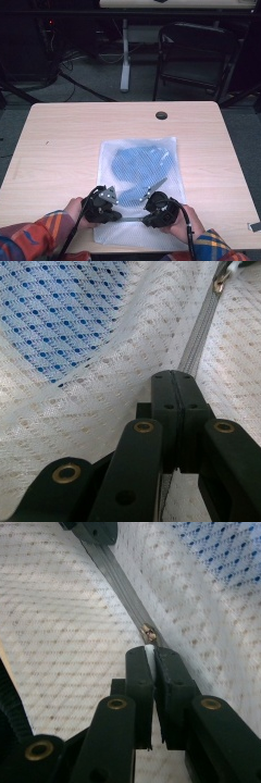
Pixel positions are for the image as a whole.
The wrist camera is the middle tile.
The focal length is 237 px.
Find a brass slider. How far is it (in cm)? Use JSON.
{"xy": [221, 282], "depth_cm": 12.1}
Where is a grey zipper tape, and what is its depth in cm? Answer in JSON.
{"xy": [199, 337], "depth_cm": 11.1}
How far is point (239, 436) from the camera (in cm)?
6.5
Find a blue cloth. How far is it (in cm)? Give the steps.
Location: (59, 314)
Edges: (2, 322), (114, 322)
Size in pixels = 114 - 2 = 112 px
True size ≈ 4.8 cm
Depth = focal length · true size / size in pixels = 237 · 4.8 / 112 = 10.2 cm
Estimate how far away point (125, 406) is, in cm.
9.7
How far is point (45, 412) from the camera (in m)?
0.082
